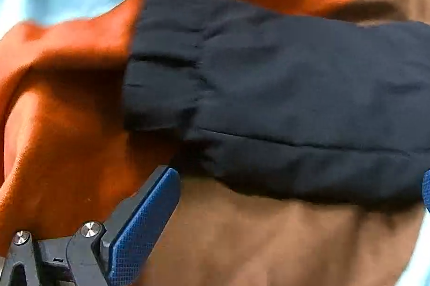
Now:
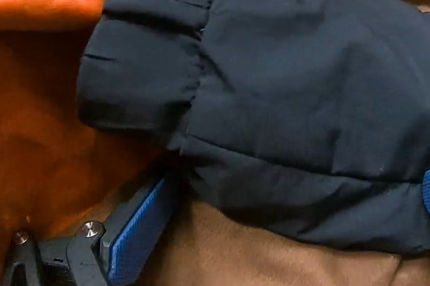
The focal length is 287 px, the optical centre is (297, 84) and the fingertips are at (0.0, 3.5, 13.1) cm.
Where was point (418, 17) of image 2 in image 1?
[358, 34]
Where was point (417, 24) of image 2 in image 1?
[357, 39]
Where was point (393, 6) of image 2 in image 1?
[336, 28]
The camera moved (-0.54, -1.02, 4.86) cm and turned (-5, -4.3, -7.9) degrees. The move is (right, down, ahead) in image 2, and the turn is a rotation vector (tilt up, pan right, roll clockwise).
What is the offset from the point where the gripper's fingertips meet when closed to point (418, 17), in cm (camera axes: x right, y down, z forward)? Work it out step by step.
Match in image 1: (358, 34)
Lens distortion: too large to triangulate
Depth by eye ~ 14.2 cm
Right of the camera ~ 6.5 cm
Down from the camera ~ -3.6 cm
Offset = (right, down, depth) - fingertips = (6.5, -3.6, 14.2) - (0.0, 3.5, 13.1) = (6.5, -7.1, 1.1) cm
Is that point where the fingertips would close? no
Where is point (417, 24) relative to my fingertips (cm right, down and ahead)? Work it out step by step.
Match in image 1: (357, 39)
Lens distortion: too large to triangulate
Depth by eye ~ 13.8 cm
Right of the camera ~ 6.3 cm
Down from the camera ~ -3.1 cm
Offset = (right, down, depth) - fingertips = (6.3, -3.1, 13.8) - (0.0, 3.5, 13.1) = (6.3, -6.6, 0.7) cm
Is that point where the fingertips would close? no
